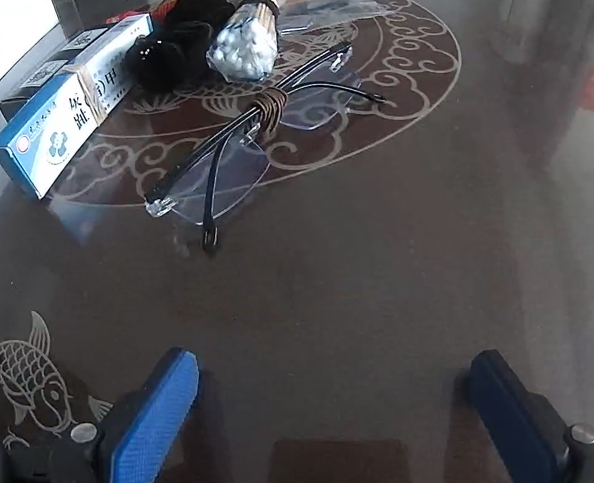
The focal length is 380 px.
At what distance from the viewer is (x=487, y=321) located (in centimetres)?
13.0

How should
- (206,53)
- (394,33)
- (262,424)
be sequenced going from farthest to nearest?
(394,33) → (206,53) → (262,424)

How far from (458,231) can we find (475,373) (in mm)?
66

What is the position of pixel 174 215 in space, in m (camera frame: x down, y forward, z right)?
(-0.012, 0.172, -0.057)

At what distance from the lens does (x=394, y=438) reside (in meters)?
0.11

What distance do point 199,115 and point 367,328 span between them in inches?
6.23

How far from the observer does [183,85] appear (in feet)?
0.78

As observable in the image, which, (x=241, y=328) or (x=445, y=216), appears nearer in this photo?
(x=241, y=328)

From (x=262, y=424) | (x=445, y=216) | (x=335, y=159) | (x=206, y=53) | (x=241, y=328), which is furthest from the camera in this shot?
(x=206, y=53)

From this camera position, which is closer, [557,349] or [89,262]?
[557,349]

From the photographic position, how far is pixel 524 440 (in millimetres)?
69

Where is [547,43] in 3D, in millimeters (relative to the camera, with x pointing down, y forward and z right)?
(-184, 260, 223)

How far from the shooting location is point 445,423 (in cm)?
11.1

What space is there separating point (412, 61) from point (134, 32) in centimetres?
19.4

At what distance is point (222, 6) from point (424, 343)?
25.4 centimetres

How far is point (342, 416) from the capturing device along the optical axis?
11.7 centimetres

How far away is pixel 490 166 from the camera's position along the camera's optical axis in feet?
0.57

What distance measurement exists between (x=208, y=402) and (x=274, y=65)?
8.34 inches

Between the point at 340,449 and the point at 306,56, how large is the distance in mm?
237

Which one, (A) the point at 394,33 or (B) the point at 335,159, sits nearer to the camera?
(B) the point at 335,159

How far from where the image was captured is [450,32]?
26.5 cm

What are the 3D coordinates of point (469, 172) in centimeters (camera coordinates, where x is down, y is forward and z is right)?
(-3.4, 17.3, 8.4)

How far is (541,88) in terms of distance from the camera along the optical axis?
21.6 cm
